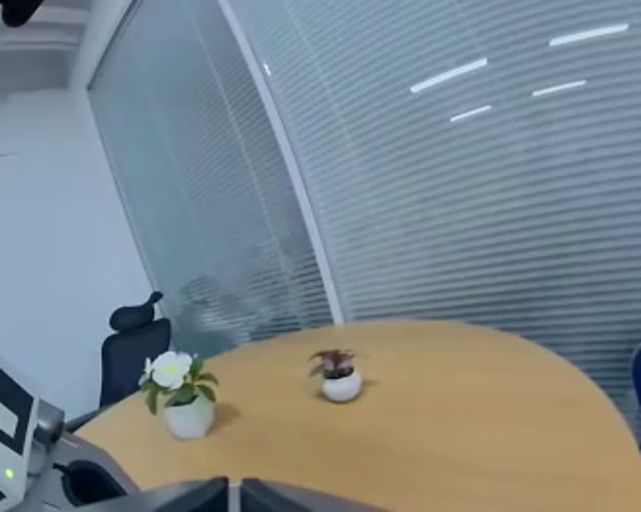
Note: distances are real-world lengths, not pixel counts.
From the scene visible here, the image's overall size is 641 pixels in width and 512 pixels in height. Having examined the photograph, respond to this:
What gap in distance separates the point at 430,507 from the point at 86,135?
2.220m

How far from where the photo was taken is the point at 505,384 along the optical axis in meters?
0.373

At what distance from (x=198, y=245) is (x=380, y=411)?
1.069 m

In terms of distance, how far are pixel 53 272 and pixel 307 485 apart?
163.7 cm

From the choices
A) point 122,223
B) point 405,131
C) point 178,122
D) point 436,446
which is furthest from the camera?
point 122,223

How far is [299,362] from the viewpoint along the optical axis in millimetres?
644

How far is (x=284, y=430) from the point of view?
373mm

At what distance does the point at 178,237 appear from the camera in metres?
1.271

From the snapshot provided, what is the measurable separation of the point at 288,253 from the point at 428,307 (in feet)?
1.535

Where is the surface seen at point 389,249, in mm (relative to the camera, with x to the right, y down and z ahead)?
(186, -21, 818)

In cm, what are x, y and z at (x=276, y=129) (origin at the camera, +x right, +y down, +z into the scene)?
(-11.9, -38.6, 89.0)

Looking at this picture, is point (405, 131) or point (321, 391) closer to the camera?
point (321, 391)

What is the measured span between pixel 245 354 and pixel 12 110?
206.9 centimetres

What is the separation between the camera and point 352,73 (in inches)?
30.38

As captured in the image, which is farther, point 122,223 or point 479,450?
point 122,223

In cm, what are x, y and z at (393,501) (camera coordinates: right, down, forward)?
(8.4, 22.1, 21.9)

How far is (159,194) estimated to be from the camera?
1279mm

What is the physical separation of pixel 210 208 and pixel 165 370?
2.861 feet

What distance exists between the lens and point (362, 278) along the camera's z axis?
871mm

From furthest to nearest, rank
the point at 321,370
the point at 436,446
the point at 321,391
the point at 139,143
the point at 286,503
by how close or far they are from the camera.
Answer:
the point at 139,143 > the point at 321,391 > the point at 321,370 > the point at 436,446 > the point at 286,503

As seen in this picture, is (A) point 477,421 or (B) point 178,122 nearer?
(A) point 477,421

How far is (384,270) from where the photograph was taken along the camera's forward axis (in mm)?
837

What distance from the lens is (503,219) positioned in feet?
2.203
